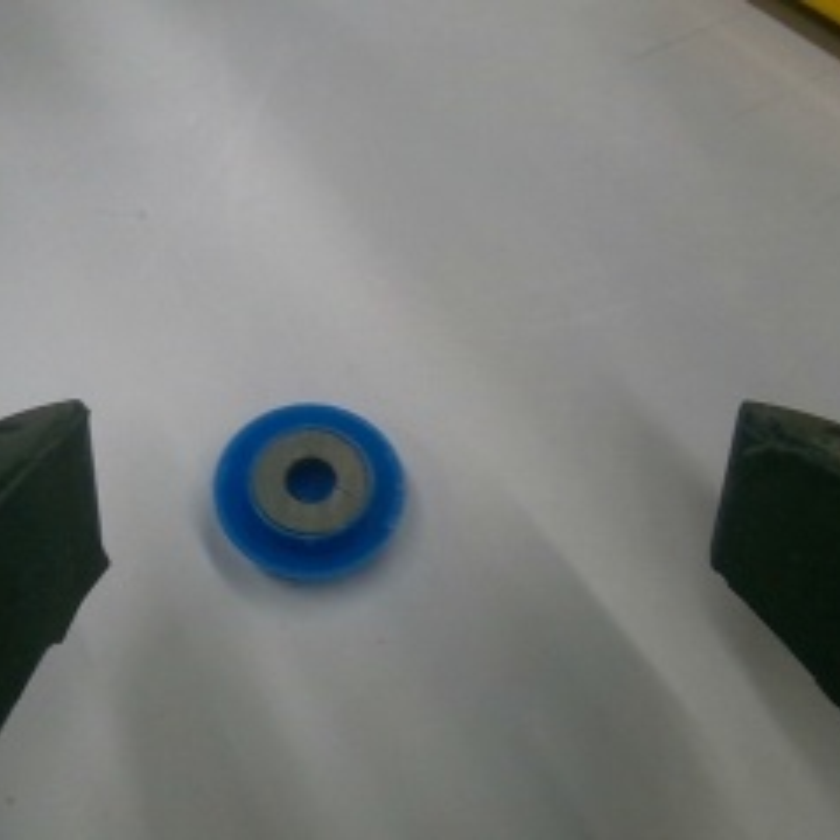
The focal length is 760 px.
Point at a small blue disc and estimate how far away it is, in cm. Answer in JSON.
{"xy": [306, 481], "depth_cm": 12.0}
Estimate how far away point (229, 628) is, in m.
0.112
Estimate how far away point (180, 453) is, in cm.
12.7
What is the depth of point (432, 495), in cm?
12.5
